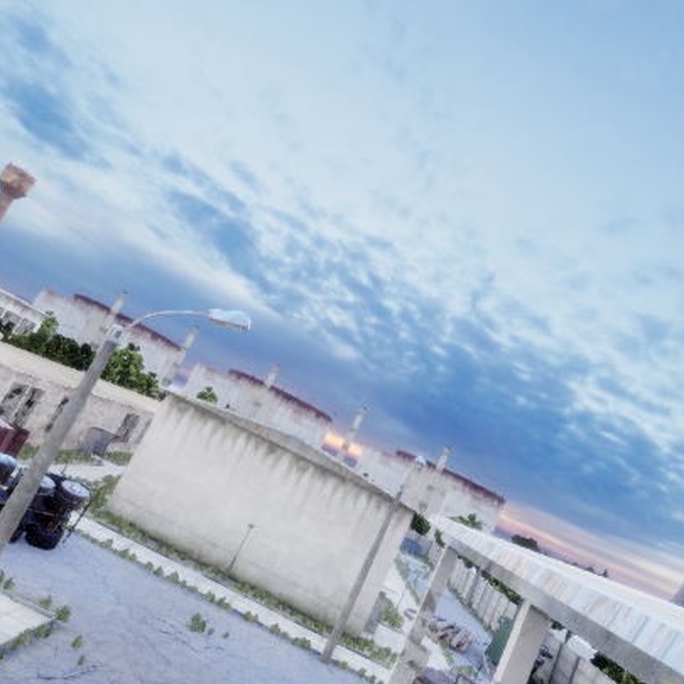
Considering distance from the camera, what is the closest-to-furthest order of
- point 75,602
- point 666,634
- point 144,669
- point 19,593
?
point 666,634
point 144,669
point 19,593
point 75,602

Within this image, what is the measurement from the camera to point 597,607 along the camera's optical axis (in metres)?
5.29

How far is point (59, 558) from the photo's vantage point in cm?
2232

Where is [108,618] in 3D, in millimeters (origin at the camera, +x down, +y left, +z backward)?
(9980, 8269, -18948)

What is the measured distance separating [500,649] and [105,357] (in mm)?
40545

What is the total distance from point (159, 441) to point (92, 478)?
10.7m

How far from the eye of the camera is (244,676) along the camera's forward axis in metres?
19.2

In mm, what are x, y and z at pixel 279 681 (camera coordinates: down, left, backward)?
(13222, 2386, -20136)

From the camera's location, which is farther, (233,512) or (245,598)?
(233,512)

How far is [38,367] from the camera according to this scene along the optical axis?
40.8 meters

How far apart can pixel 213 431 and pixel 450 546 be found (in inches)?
798

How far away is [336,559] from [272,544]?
381 cm

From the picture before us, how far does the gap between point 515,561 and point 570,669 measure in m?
39.2

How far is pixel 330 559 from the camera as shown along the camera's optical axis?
3040 cm

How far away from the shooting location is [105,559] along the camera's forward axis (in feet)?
80.3

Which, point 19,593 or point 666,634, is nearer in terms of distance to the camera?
point 666,634

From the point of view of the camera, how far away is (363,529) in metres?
30.8

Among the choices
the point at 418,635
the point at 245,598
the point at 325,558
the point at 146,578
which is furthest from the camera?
the point at 325,558

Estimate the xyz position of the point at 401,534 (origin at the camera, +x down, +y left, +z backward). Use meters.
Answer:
(11.40, -3.49, -30.71)

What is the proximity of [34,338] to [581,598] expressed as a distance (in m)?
68.5

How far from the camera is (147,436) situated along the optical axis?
106 feet

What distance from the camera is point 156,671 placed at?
16.9m

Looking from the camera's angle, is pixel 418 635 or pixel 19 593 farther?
pixel 19 593
